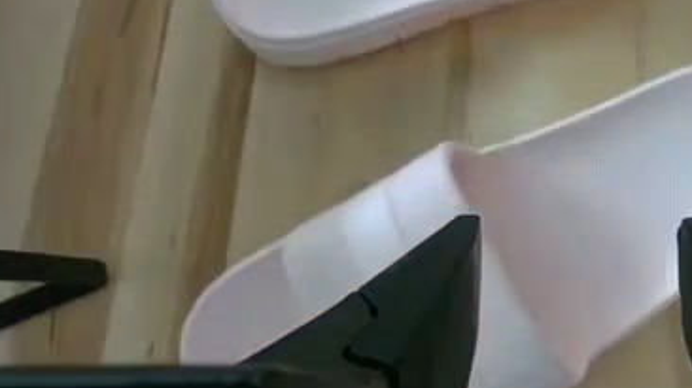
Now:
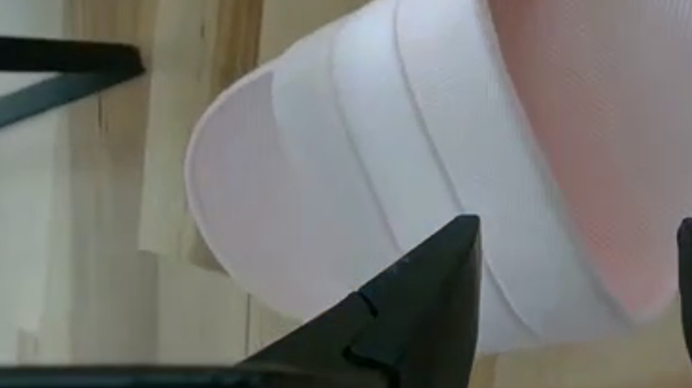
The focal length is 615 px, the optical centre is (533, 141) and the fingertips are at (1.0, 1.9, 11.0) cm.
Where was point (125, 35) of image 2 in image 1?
[91, 251]
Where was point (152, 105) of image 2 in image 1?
[113, 312]
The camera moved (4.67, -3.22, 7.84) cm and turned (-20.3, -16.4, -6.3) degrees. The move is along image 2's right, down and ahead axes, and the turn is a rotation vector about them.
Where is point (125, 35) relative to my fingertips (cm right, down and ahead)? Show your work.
Same point in image 1: (91, 251)
Lens distortion: small
Corrected for the turn = (91, 251) rotated by (20.3, 16.4, 6.3) degrees = (318, -4)
Disparity in x = 318 - 125 = 193 px
Pixels from centre = 318 - 533 = -215 px
Depth = (focal length · move right - pixels from centre · move ahead) / disparity = (615 · 4.67 - (-215) · 7.84) / 193 = (2872.05 - (-1685.6)) / 193 = 4557.65 / 193 = 23.6 cm
Right of the camera ≈ -15.9 cm
Down from the camera ≈ -4.1 cm
From the fingertips = (right, down, depth) - fingertips = (-15.9, -4.1, 23.6) - (1.0, 1.9, 11.0) = (-16.9, -6.0, 12.6) cm
Would closing now pinch that exact spot? no
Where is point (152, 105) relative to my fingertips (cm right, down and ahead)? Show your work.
Same point in image 1: (113, 312)
Lens distortion: small
Corrected for the turn = (113, 312) rotated by (20.3, 16.4, 6.3) degrees = (338, 50)
Disparity in x = 338 - 152 = 186 px
Pixels from centre = 338 - 533 = -195 px
Depth = (focal length · move right - pixels from centre · move ahead) / disparity = (615 · 4.67 - (-195) · 7.84) / 186 = (2872.05 - (-1528.8)) / 186 = 4400.85 / 186 = 23.7 cm
Right of the camera ≈ -14.9 cm
Down from the camera ≈ -1.4 cm
From the fingertips = (right, down, depth) - fingertips = (-14.9, -1.4, 23.7) - (1.0, 1.9, 11.0) = (-15.9, -3.3, 12.7) cm
Would closing now pinch that exact spot? no
